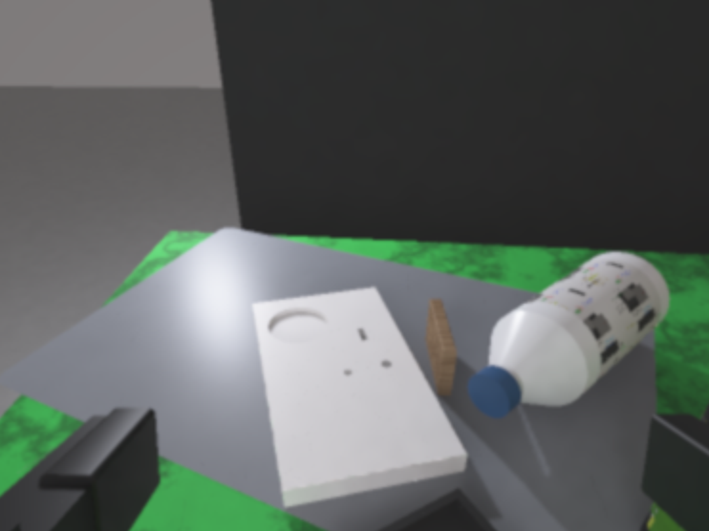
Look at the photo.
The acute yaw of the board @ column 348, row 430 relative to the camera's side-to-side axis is 76°.
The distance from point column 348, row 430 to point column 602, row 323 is 7.0 inches.
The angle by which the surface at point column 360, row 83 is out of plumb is 0°.
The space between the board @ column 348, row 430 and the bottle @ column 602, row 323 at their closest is 0.7 inches.
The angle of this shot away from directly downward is 61°.
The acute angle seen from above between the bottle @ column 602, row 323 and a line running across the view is 42°.
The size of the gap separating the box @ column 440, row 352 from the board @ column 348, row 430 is 0.3 inches.
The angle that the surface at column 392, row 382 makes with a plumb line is 90°.
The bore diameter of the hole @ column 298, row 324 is 1.9 inches.
